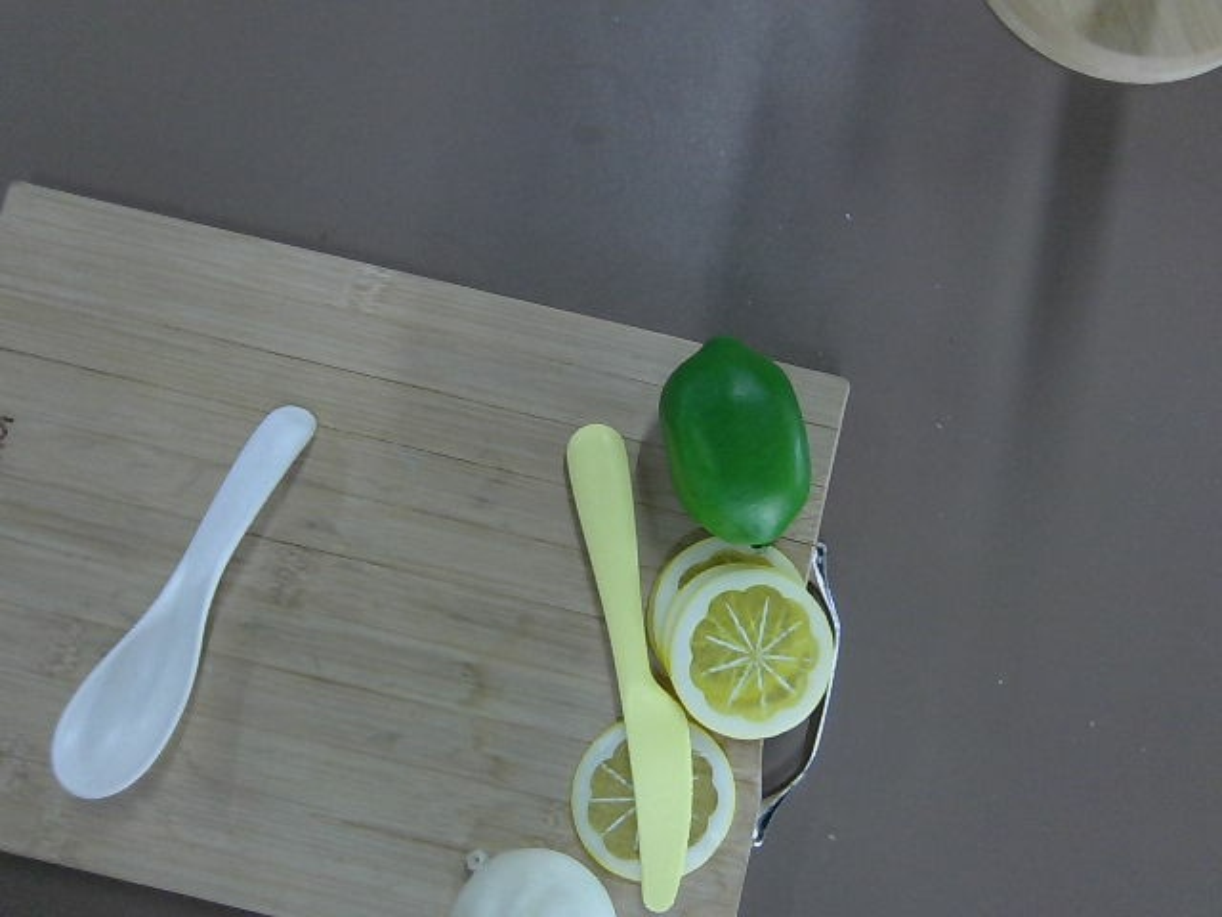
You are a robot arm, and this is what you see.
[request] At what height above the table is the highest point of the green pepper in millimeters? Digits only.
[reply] 59
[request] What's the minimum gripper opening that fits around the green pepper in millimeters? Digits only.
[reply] 46
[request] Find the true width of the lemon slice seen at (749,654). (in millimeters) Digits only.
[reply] 59
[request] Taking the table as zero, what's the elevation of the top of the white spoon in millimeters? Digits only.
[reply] 28
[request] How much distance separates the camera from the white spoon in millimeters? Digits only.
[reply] 314
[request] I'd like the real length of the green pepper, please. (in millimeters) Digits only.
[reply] 72
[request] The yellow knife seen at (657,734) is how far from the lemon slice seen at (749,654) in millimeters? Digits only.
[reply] 44
